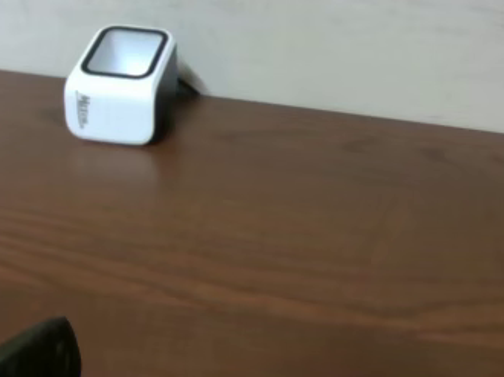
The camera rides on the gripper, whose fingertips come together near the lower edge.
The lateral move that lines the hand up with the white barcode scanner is 18.6 cm left.
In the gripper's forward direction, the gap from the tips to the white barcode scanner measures 39.1 cm.
